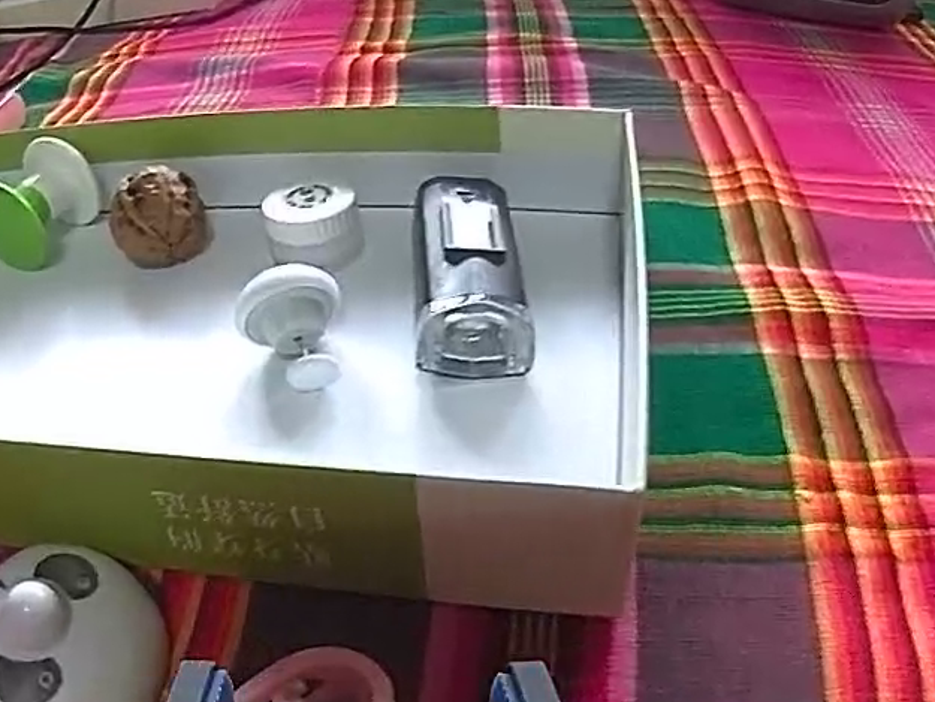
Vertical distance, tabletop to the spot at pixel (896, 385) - 0.000 m
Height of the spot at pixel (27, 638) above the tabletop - 0.022 m
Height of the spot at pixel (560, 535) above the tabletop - 0.025 m
